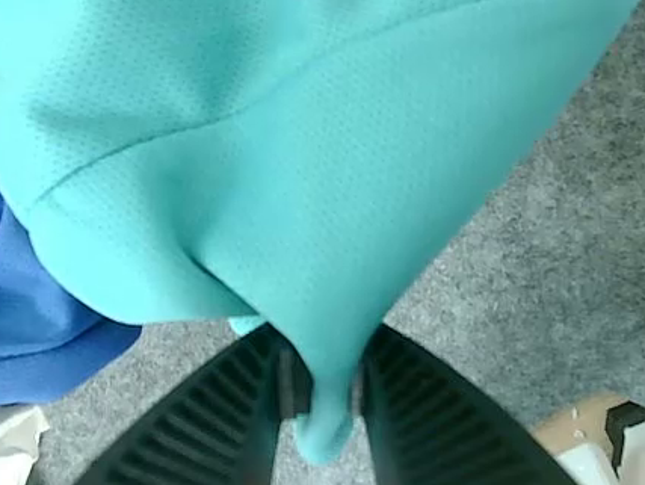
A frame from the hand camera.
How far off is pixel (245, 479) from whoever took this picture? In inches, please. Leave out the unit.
3.7
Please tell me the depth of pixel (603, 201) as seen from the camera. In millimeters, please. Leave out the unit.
203
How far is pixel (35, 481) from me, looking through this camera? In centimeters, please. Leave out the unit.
26.1
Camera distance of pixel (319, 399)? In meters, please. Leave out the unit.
0.127
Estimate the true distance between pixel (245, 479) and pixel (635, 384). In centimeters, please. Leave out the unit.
17.1
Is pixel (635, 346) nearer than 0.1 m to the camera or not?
no
